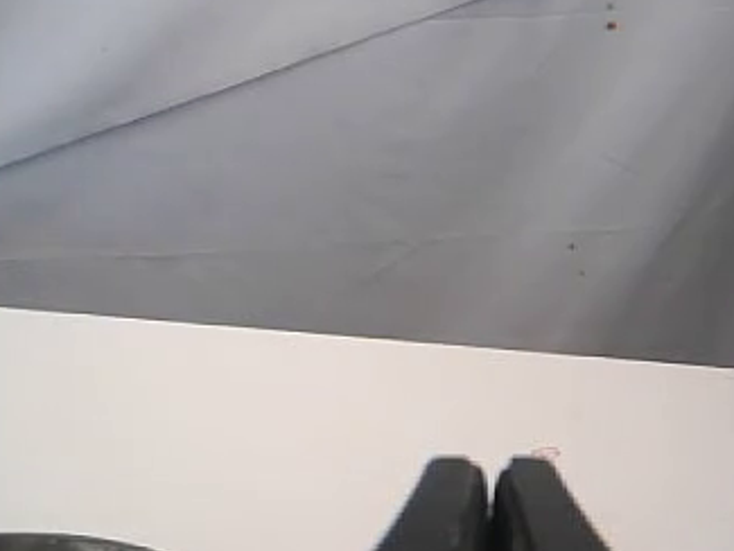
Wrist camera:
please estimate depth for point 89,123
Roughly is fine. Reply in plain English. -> Looking through the camera, point 89,123 is about 123 cm away.
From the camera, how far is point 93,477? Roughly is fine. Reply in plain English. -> Measured from the camera, point 93,477 is 56 cm away.
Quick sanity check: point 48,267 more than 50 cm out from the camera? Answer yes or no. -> Yes.
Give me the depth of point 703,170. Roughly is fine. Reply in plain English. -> The z-distance from the camera to point 703,170 is 121 cm.
